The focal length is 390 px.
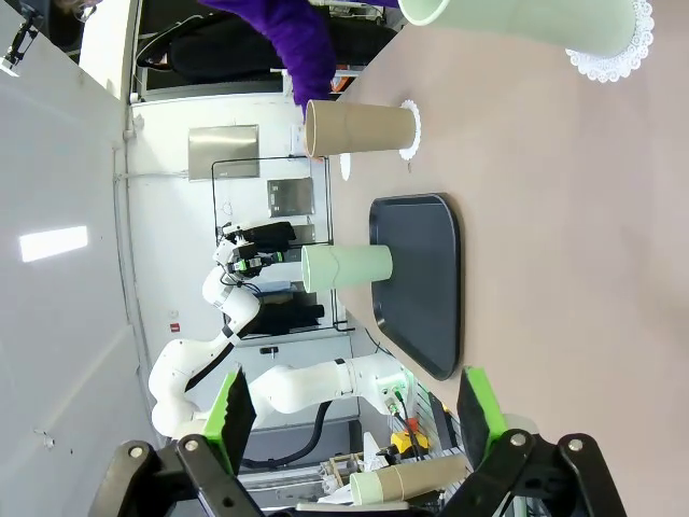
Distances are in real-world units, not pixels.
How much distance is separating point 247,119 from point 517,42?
4.218 m

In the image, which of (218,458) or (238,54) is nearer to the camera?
(218,458)

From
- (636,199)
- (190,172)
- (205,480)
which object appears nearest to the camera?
(205,480)

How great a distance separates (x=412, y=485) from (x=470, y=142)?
668 millimetres

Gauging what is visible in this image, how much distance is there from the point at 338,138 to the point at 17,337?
2.327 m

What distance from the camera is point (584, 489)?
0.234 ft

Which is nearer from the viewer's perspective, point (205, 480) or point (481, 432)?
point (205, 480)

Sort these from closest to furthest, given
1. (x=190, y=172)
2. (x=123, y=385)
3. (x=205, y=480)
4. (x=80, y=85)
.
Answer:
1. (x=205, y=480)
2. (x=80, y=85)
3. (x=123, y=385)
4. (x=190, y=172)

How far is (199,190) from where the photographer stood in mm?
3998

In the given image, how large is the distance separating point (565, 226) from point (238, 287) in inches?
36.43

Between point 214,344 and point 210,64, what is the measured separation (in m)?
1.781

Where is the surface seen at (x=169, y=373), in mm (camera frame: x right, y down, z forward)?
(-490, 284, 960)

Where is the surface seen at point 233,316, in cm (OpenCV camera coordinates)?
(-33.0, 13.4, 106.8)

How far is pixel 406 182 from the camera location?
62.4 cm

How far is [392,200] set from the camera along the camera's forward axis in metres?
0.657

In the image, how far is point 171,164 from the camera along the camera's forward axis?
3894mm

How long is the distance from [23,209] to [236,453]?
268.5cm

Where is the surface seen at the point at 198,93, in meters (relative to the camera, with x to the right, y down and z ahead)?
(-1.722, -2.000, 3.918)

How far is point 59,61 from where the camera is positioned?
2047 mm

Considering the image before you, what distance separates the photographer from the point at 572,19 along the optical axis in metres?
0.177

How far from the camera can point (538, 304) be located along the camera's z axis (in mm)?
342

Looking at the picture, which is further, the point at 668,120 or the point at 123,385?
the point at 123,385

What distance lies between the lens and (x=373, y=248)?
71.2cm
